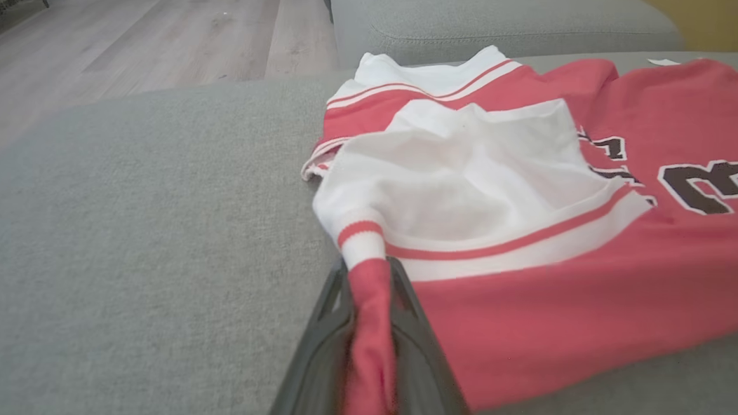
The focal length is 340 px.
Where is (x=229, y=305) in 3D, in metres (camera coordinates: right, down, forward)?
(-0.062, 0.044, 0.149)

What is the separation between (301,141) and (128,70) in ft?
4.868

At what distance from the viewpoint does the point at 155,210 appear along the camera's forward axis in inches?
7.69

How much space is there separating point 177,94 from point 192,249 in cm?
22.2

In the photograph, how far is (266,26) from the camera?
1659 millimetres

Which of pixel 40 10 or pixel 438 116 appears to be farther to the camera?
pixel 40 10

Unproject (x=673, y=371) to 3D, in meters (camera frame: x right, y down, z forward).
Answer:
(0.119, 0.064, 0.125)

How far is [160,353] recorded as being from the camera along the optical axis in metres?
0.134

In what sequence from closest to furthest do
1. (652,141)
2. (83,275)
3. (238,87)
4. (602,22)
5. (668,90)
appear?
(83,275)
(652,141)
(668,90)
(238,87)
(602,22)

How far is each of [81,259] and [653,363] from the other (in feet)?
0.885

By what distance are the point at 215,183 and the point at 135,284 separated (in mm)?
75

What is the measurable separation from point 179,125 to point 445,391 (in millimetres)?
283

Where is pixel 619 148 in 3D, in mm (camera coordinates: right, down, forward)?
(154, -37, 212)

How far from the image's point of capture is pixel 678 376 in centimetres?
12.3

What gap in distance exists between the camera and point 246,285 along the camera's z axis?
15.6cm

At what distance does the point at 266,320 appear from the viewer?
0.143 metres

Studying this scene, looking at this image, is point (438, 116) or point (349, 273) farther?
point (438, 116)

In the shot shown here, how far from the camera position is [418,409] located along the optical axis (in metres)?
0.059

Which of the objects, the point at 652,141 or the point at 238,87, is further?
the point at 238,87

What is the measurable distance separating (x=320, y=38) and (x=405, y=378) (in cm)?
164.1

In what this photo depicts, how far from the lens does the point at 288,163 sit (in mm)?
221

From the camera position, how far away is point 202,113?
0.285m

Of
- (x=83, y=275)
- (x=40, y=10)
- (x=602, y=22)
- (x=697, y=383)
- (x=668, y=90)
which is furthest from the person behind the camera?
(x=40, y=10)
